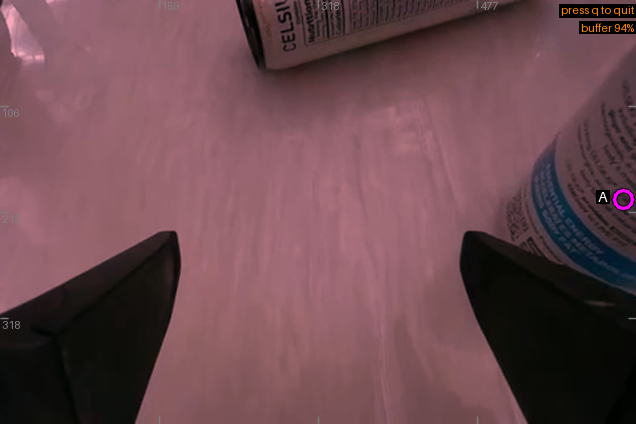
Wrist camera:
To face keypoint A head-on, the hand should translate 7.3cm right and 1.6cm up.
